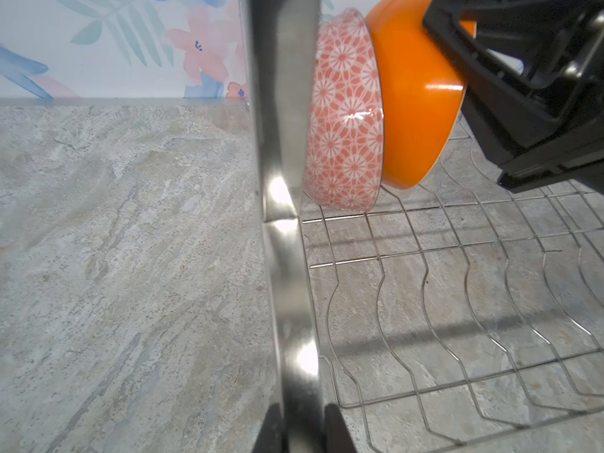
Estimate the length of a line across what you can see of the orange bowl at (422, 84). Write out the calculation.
True span ≈ 4.0 cm
Edges: (382, 95), (465, 86)
Span in pixels = √((465 - 382)² + (95 - 86)²) = 83 px
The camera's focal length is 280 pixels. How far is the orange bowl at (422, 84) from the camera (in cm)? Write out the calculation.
Distance = focal length × true span / span in pixels = 280 × 4.0 / 83 = 13.5 cm
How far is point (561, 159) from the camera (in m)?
0.13
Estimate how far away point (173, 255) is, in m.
0.25
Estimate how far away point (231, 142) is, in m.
0.32
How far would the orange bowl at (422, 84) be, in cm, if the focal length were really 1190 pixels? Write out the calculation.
Distance = focal length × true span / span in pixels = 1190 × 4.0 / 83 = 57.3 cm
